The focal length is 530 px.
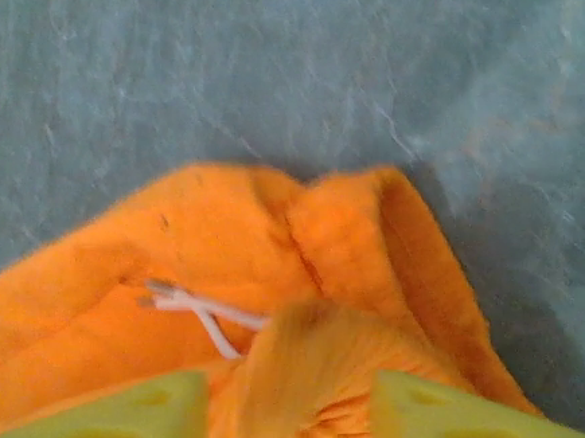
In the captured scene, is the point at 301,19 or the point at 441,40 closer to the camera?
the point at 441,40

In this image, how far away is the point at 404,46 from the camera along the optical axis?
18.2cm

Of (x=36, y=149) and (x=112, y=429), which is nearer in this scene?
(x=112, y=429)

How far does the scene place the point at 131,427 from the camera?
71mm

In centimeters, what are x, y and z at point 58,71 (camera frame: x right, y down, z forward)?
(-12.7, -8.0, 28.1)

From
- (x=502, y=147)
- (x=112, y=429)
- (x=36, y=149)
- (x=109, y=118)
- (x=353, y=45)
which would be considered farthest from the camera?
(x=36, y=149)

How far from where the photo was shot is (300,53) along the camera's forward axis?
204 mm

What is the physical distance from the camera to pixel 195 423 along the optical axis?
0.091 metres

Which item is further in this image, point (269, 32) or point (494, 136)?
point (269, 32)

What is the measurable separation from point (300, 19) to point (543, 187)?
0.108 metres

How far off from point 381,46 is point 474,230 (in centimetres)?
7.3

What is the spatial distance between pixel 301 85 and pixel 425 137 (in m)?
0.054

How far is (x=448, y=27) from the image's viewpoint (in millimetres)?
174

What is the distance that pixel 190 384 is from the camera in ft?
0.282

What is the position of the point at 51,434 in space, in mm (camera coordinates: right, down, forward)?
(-32, 29, 71)

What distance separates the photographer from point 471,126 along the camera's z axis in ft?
0.576

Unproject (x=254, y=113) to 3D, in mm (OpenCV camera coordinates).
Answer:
(-16, -44, 219)

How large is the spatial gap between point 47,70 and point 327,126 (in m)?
0.176

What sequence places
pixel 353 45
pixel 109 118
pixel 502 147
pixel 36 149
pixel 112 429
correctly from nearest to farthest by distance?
pixel 112 429 → pixel 502 147 → pixel 353 45 → pixel 109 118 → pixel 36 149

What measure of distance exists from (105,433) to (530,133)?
15.0 centimetres

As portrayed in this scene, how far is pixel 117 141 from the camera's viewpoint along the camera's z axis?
0.871 feet

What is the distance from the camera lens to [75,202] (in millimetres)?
291

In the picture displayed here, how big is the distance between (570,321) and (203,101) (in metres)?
0.167
